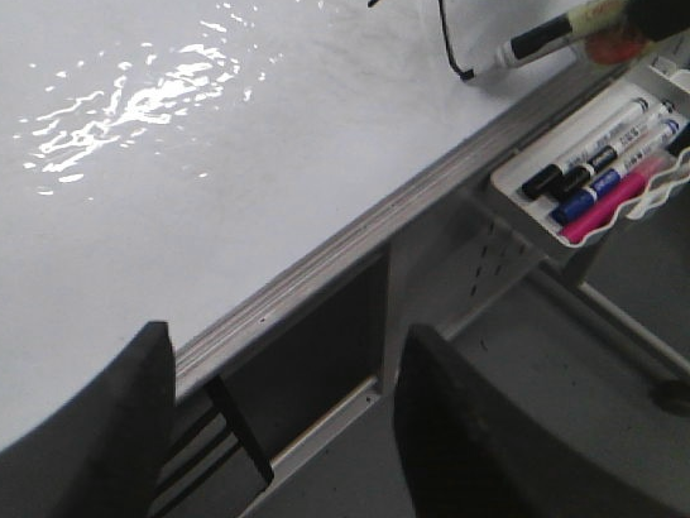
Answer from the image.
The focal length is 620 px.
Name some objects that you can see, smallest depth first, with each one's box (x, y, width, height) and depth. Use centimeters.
1. blue marker: [551, 116, 136, 109], 48.2 cm
2. pink marker: [560, 153, 111, 91], 48.8 cm
3. white marker tray: [488, 35, 202, 224], 53.9 cm

